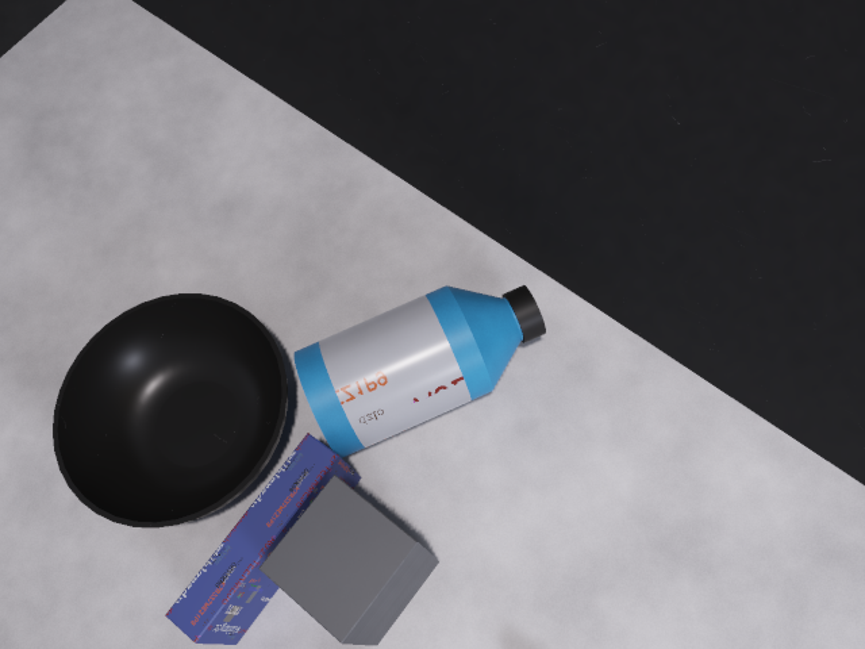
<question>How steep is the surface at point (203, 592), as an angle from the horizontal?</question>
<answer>0 degrees</answer>
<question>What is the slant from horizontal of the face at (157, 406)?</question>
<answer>4 degrees</answer>
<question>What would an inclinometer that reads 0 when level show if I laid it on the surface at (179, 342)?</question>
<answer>46 degrees</answer>
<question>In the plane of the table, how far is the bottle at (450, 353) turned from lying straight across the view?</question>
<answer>23 degrees</answer>
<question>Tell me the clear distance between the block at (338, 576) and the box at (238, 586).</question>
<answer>0.01 meters</answer>
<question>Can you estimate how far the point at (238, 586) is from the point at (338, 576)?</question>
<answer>0.06 meters</answer>
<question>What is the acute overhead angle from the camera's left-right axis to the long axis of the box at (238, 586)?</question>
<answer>53 degrees</answer>
